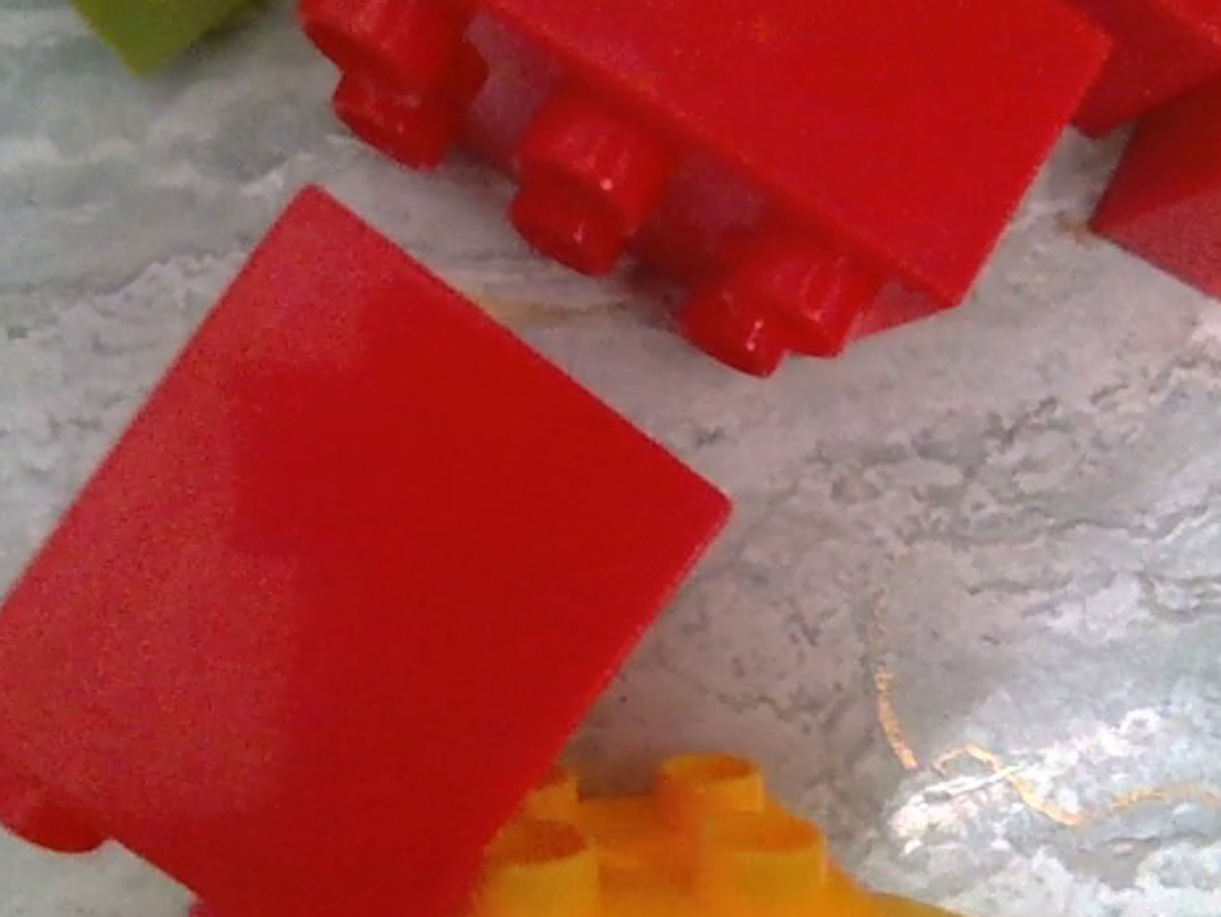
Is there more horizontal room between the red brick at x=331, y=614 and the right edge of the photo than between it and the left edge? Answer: yes
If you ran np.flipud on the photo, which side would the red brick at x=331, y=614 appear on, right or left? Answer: left
